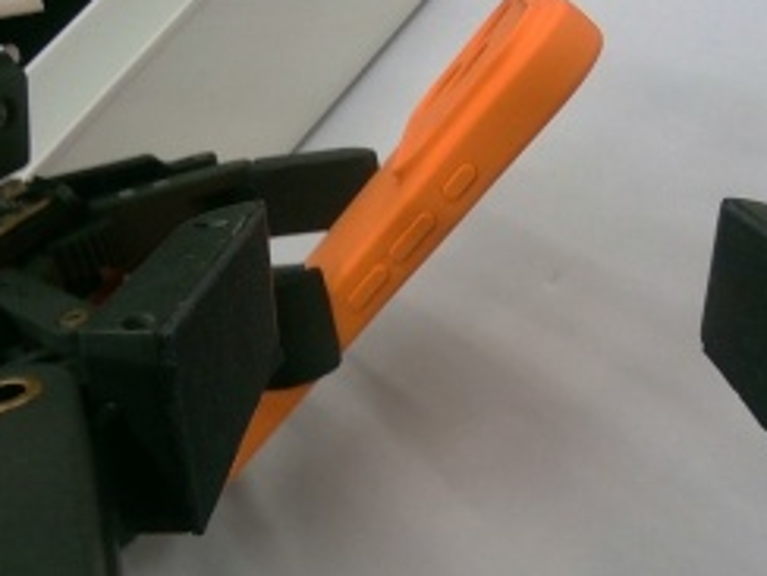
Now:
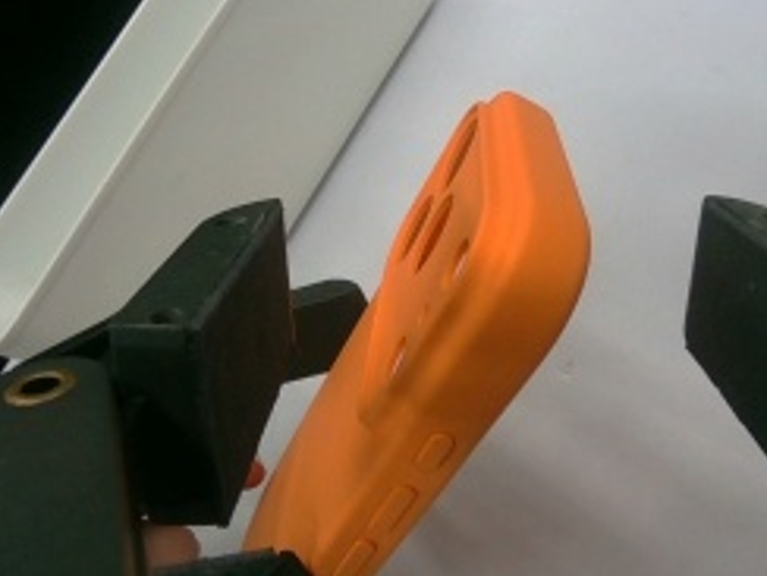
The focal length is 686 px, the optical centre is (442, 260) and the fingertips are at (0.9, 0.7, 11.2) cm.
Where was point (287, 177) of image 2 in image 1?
[303, 95]
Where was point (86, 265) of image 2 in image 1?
[102, 136]
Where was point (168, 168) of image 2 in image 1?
[194, 61]
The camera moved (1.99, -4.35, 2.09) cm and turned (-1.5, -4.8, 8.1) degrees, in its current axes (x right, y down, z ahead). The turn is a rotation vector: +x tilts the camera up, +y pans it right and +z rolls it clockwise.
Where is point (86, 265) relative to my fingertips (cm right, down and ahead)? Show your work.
In image 1: (102, 136)
Lens distortion: small
With the camera's turn undone = (102, 136) rotated by (1.5, 4.8, -8.1) degrees = (155, 166)
Disparity in y = 166 - 265 = -99 px
Pixels from centre = 166 - 260 = -94 px
Depth = (focal length * move down - pixels from centre * move ahead) / disparity = (686 * (-4.35) - (-94) * 2.09) / (-99) = (-2984.1 - (-196.46)) / (-99) = -2787.64 / (-99) = 28.2 cm
Right of the camera = (x - centre x) * depth / focal length = (86 - 442) * 28.2 / 686 = -14.6 cm
Down from the camera = (y - centre y) * depth / focal length = (265 - 260) * 28.2 / 686 = 0.2 cm
Offset = (right, down, depth) - fingertips = (-14.6, 0.2, 28.2) - (0.9, 0.7, 11.2) = (-15.5, -0.5, 17.0) cm
Would the fingertips close on that exact spot? no
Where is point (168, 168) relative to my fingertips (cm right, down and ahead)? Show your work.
In image 1: (194, 61)
Lens distortion: small
With the camera's turn undone = (194, 61) rotated by (1.5, 4.8, -8.1) degrees = (230, 80)
Disparity in y = 80 - 168 = -88 px
Pixels from centre = 80 - 260 = -180 px
Depth = (focal length * move down - pixels from centre * move ahead) / disparity = (686 * (-4.35) - (-180) * 2.09) / (-88) = (-2984.1 - (-376.2)) / (-88) = -2607.9 / (-88) = 29.6 cm
Right of the camera = (x - centre x) * depth / focal length = (168 - 442) * 29.6 / 686 = -11.8 cm
Down from the camera = (y - centre y) * depth / focal length = (168 - 260) * 29.6 / 686 = -4.0 cm
Offset = (right, down, depth) - fingertips = (-11.8, -4.0, 29.6) - (0.9, 0.7, 11.2) = (-12.7, -4.7, 18.4) cm
Would the fingertips close on that exact spot? no
